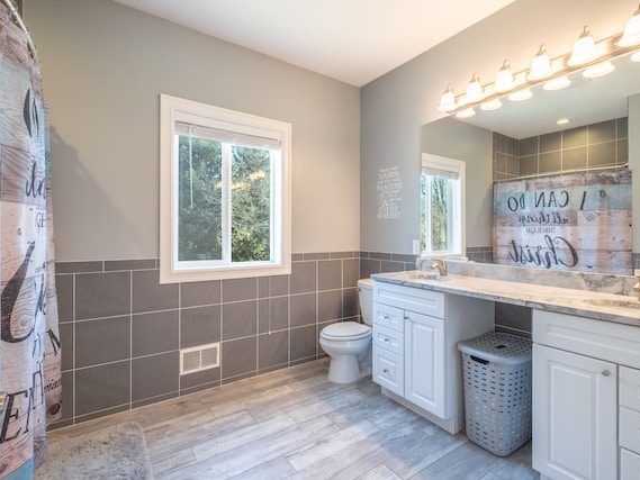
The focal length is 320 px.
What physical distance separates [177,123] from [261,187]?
0.78m

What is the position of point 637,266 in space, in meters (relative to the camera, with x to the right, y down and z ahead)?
(1.56, 0.13, 1.55)

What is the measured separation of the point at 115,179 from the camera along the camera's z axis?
6.65 ft

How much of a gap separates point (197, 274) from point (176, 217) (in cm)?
43

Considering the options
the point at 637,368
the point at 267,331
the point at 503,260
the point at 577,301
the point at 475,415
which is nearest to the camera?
the point at 637,368

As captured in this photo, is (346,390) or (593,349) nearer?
(593,349)

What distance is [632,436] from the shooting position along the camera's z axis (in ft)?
3.80

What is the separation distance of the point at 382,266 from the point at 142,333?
6.37 ft

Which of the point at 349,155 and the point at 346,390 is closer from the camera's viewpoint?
the point at 346,390

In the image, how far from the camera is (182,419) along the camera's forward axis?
2.01m

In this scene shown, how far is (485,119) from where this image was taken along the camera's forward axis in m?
2.15

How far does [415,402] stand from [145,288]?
1.89 meters

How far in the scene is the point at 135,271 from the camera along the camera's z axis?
2.10 meters

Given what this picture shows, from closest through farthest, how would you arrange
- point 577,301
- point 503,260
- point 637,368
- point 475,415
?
point 637,368, point 577,301, point 475,415, point 503,260

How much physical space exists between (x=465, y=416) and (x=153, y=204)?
2.37 metres

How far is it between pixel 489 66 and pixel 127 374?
3123 millimetres

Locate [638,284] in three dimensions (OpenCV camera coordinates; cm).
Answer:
(147, 21, 145)

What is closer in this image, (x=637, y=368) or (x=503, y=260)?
(x=637, y=368)

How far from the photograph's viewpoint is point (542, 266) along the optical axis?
6.16ft

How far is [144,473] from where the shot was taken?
1.54 meters

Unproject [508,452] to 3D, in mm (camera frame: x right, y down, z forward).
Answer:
(988, 1111, 1656)

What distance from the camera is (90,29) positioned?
194cm

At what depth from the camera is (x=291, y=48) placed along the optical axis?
2477 millimetres
